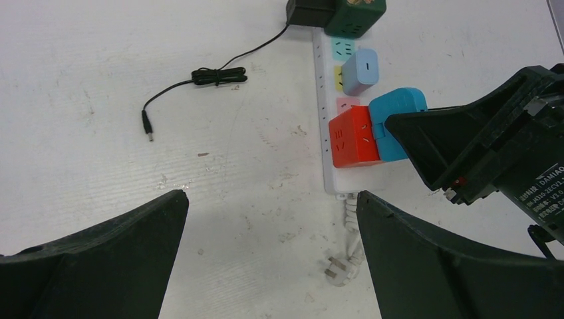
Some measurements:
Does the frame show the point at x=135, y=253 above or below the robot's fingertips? below
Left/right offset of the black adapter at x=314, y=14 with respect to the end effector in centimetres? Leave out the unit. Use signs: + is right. 4.2
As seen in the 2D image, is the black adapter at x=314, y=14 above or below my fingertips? above
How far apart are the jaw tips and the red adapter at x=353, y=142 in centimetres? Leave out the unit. 17.3
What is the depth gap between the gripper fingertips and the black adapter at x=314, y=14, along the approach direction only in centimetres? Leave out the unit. 27.0
